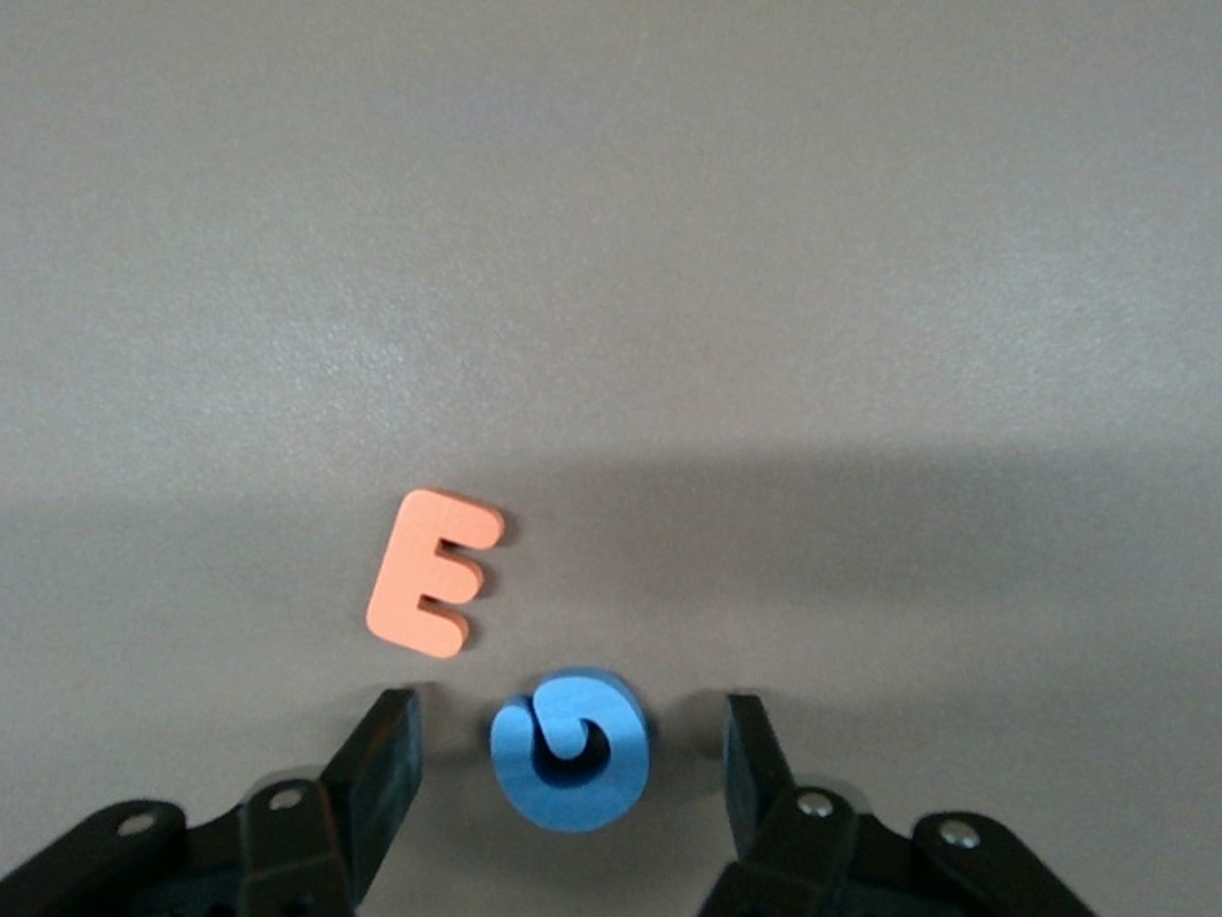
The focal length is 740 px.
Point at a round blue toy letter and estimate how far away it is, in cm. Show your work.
Location: (569, 746)
Endpoints: (506, 792), (643, 711)
Apparent span = √((643 - 506)² + (792 - 711)²) = 159 px
Real span ≈ 3.2 cm
Distance = focal length × real span / apparent span = 740 × 3.2 / 159 = 14.9 cm
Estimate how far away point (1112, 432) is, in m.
0.155
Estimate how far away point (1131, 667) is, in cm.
15.7
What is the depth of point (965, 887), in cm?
9.3
